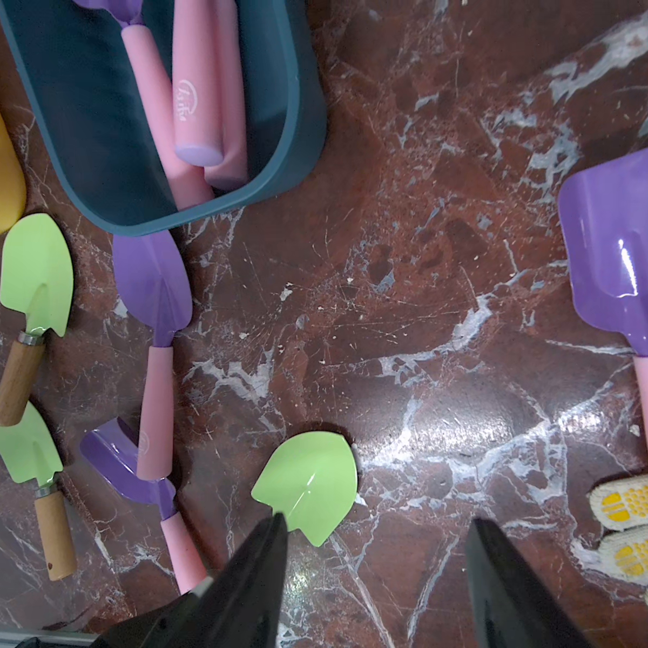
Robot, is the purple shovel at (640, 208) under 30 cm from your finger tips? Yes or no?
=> Yes.
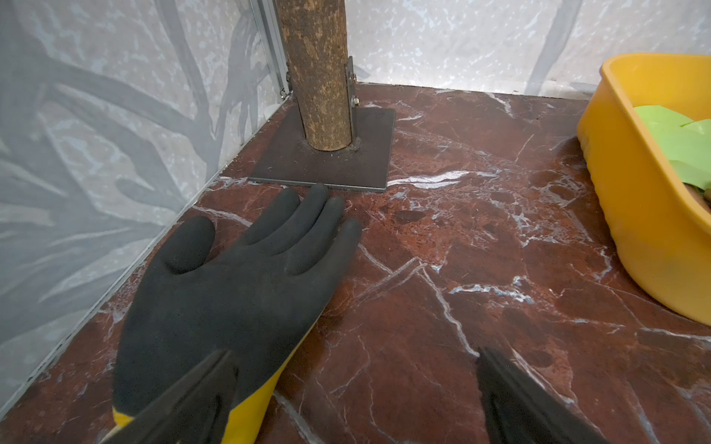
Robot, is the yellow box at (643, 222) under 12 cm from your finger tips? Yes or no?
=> No.
